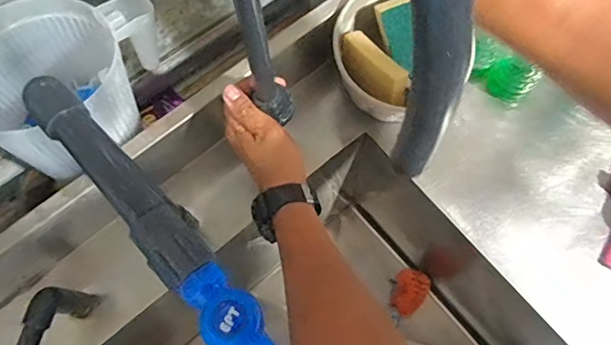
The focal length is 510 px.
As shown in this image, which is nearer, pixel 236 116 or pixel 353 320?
pixel 353 320

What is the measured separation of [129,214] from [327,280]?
20.4 cm

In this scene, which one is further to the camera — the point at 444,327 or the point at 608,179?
the point at 444,327

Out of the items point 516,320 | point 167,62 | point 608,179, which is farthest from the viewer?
point 516,320

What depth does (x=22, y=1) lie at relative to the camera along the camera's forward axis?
0.470 m

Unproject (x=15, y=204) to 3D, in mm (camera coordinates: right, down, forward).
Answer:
(-382, 42, 692)

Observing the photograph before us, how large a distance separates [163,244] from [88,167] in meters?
0.066

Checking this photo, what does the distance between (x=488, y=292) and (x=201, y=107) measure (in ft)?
2.046

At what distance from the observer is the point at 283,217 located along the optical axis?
0.507 meters

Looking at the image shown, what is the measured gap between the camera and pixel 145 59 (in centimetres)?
57.3

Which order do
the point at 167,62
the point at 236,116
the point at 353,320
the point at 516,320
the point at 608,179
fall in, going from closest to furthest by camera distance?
1. the point at 353,320
2. the point at 236,116
3. the point at 608,179
4. the point at 167,62
5. the point at 516,320

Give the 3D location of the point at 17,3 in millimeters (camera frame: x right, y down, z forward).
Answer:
(-261, -154, 471)

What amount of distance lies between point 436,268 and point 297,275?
560 millimetres

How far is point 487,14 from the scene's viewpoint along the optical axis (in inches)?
12.32

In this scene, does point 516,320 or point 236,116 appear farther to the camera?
point 516,320

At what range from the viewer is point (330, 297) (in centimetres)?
42.4

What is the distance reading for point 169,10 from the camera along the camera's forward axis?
63.9 centimetres

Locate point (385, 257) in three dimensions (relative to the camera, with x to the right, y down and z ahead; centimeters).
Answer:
(15.3, 16.1, 95.4)

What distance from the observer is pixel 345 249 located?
0.963m

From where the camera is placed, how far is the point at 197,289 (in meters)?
0.266

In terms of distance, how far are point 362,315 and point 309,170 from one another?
319 millimetres

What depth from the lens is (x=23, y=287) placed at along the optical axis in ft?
2.111
